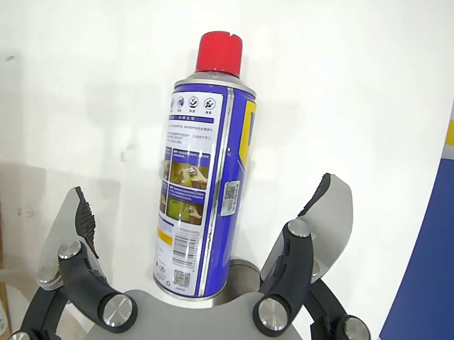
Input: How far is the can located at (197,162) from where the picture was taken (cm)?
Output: 13.9 centimeters
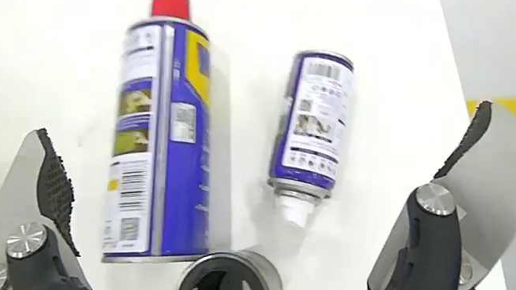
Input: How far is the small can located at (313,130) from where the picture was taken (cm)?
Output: 23.9 centimeters
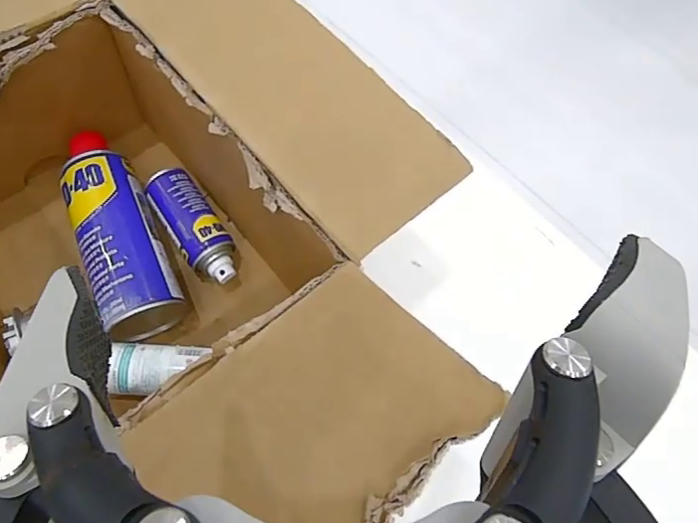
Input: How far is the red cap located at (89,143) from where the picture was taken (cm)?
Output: 44.3 centimeters
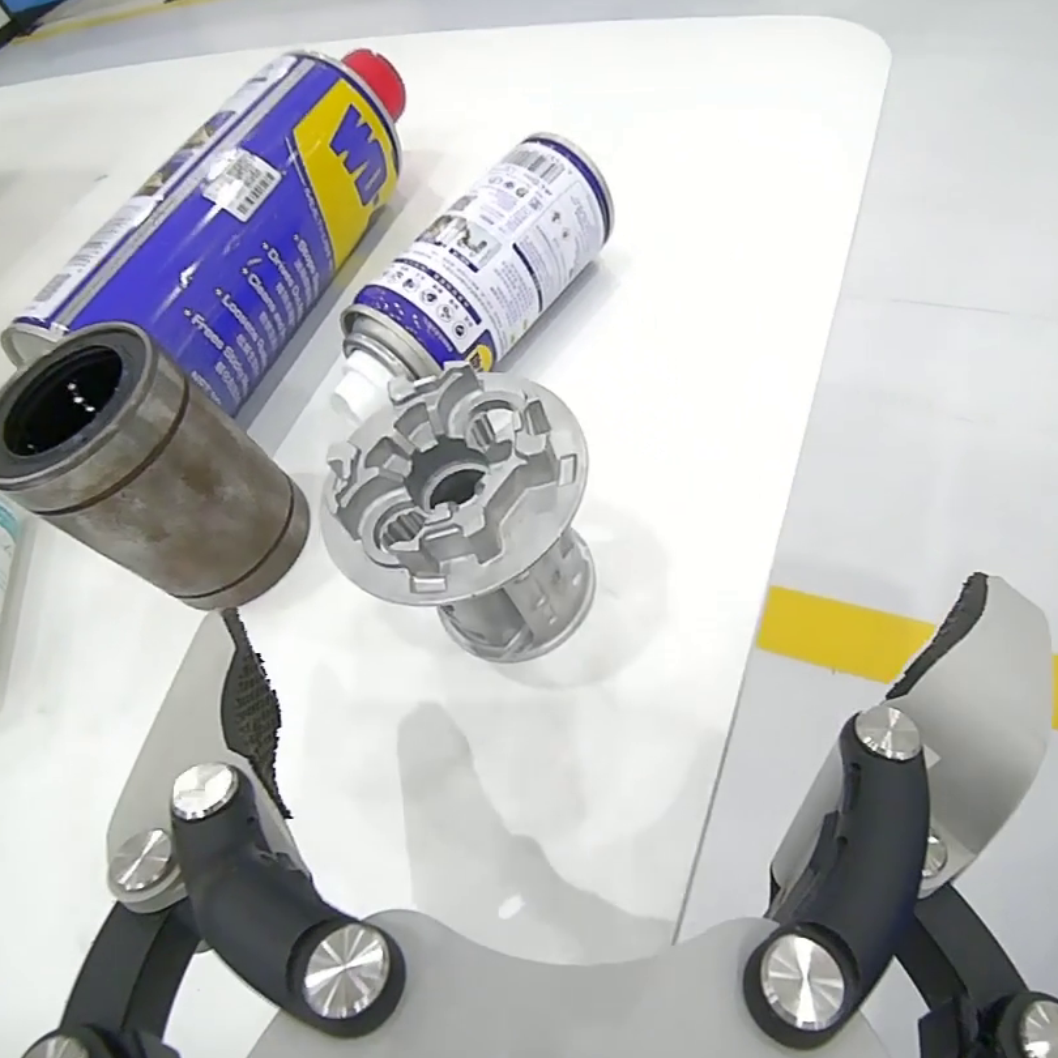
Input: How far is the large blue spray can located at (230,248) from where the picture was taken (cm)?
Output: 20.4 centimeters
